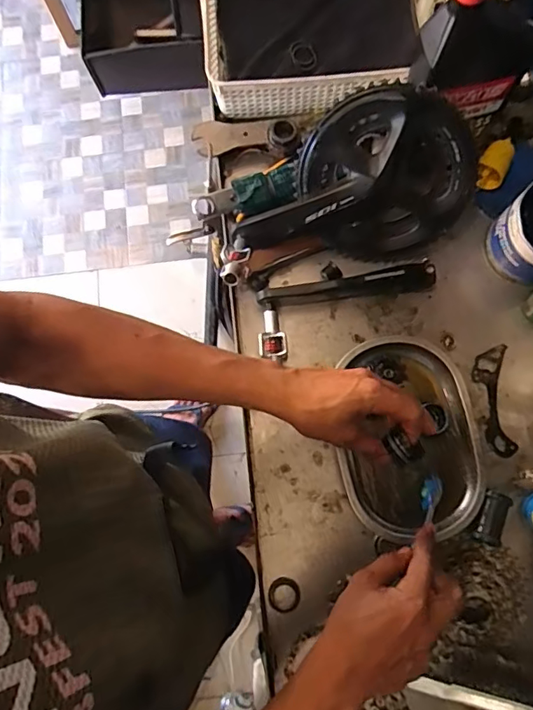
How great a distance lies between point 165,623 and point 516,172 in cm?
64.8

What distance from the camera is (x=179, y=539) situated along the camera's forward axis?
0.491 m

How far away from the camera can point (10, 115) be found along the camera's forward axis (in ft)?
5.368

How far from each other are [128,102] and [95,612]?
1688 mm

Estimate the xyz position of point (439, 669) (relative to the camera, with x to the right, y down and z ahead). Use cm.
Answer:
(18.0, 32.6, 51.4)

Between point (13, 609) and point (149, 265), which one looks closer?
point (13, 609)

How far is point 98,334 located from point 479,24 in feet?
1.367

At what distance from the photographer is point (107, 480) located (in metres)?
0.373

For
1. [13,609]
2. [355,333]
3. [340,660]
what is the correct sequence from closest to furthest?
[13,609]
[340,660]
[355,333]

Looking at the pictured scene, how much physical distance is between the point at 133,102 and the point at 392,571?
166.6 cm

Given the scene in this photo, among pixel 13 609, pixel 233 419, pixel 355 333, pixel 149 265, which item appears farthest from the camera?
pixel 149 265

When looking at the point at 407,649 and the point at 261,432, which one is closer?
the point at 407,649

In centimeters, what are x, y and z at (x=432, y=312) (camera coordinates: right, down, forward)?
(20.3, -5.2, 60.5)

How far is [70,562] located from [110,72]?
3.546 feet

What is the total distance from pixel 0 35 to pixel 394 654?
2.167 metres

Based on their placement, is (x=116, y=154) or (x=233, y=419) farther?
(x=116, y=154)

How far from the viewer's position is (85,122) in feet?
5.388

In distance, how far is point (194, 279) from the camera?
157.7 centimetres

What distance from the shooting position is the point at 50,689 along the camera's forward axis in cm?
24.6

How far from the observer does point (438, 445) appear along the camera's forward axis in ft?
1.832

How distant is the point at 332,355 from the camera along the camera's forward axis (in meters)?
0.588

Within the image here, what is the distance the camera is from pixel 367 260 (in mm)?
622

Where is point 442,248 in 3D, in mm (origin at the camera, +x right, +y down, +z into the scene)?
(221, -134, 620)
